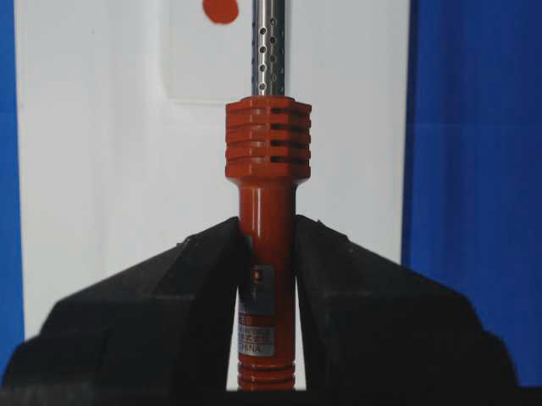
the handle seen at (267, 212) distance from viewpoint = 14.9cm
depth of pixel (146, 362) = 7.0cm
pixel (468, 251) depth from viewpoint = 34.8cm
